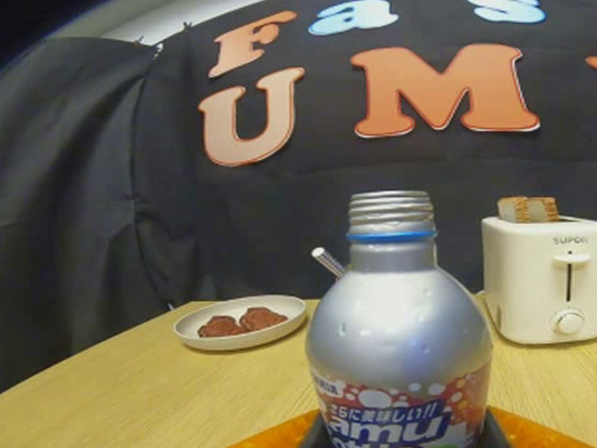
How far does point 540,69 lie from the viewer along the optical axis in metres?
0.565

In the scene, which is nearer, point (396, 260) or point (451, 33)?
point (396, 260)

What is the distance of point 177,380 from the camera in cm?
38.5

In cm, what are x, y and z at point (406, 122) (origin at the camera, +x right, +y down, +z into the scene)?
(21.6, -26.1, 72.2)

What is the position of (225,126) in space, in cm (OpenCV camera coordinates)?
(-22.1, -32.4, 97.4)

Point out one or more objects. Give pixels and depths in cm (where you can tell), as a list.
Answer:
- silver bottle (399, 333): 9.1 cm
- white toaster (548, 279): 29.7 cm
- white plate (241, 321): 54.4 cm
- thin metal rod (328, 262)

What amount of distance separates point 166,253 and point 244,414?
87.6 centimetres

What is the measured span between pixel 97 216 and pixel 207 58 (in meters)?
0.636

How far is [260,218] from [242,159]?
191mm

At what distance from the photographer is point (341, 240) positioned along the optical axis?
82.6 cm

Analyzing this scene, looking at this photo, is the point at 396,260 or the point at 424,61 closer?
the point at 396,260

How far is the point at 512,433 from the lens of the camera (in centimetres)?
8.6

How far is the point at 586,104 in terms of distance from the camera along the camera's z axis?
524mm

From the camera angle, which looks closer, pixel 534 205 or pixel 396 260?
pixel 396 260

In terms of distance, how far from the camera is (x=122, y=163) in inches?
42.12

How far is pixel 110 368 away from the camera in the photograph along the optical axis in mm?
455

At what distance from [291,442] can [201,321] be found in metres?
0.511

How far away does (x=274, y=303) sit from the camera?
616 mm
